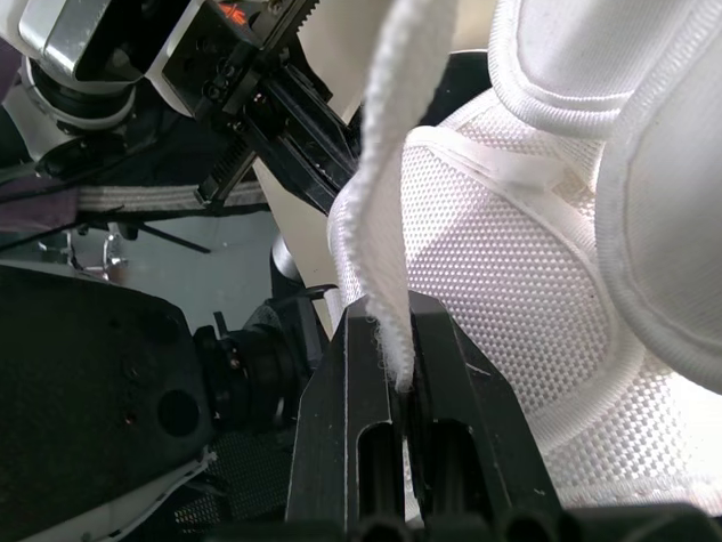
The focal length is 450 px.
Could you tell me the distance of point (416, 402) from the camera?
6.3 centimetres

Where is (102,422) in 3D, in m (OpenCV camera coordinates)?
(-0.144, 0.084, 0.242)

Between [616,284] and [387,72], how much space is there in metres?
0.06

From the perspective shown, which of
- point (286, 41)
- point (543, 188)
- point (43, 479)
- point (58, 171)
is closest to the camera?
point (543, 188)

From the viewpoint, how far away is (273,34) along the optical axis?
0.495 ft

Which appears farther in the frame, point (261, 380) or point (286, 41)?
point (261, 380)

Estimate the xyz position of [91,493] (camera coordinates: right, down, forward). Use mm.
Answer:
(-139, 115, 225)

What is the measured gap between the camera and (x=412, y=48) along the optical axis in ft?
0.22

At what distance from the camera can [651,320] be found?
7.5cm

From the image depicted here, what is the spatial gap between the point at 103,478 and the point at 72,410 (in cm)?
4.0

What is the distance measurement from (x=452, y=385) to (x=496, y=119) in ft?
0.26

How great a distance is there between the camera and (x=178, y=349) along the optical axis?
301 mm

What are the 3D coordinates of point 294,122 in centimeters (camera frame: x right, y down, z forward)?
(-2.4, -5.4, 16.1)

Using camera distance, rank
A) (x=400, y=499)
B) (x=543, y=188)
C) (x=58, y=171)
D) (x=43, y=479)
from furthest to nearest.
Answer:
(x=58, y=171) > (x=43, y=479) > (x=543, y=188) > (x=400, y=499)

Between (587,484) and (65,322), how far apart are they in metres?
0.28

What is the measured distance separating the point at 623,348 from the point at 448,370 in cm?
3.9

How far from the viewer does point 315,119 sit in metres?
0.16

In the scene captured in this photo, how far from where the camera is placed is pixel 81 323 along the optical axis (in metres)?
0.26

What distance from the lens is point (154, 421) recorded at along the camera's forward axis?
26.5 centimetres

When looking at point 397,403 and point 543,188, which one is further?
point 543,188

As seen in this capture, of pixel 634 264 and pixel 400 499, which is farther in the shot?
pixel 634 264

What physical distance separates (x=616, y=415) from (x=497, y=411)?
0.108 feet

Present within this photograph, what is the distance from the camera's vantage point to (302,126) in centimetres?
15.9
